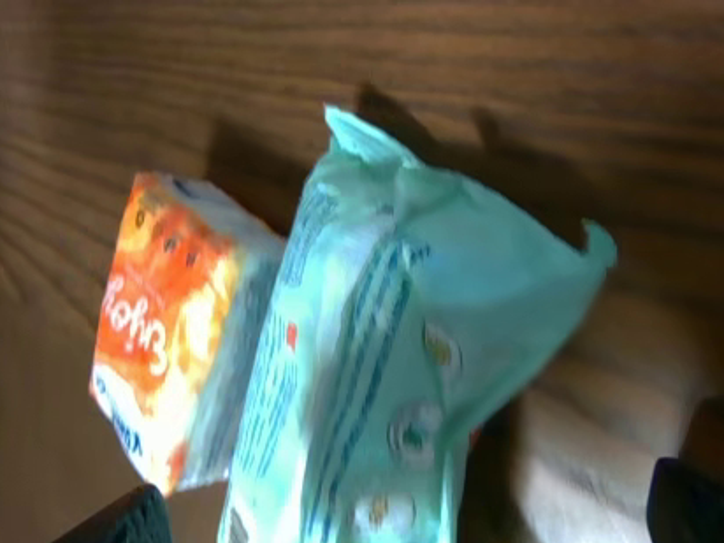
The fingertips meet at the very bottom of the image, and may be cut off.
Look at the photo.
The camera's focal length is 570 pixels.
fingertips to the mint-green packet at 434,292, forward component along the tool axis only?
1.4 cm
The small orange-and-white packet at 195,262 — how much sideways and how much up or down to line up?
4.6 cm left and 2.7 cm up
Advance the TCP 2.7 cm along its approach direction: would it remain short of the small orange-and-white packet at 195,262?
yes
Seen from my wrist camera, is the mint-green packet at 434,292 above or below my line, and how far?
3.6 cm up
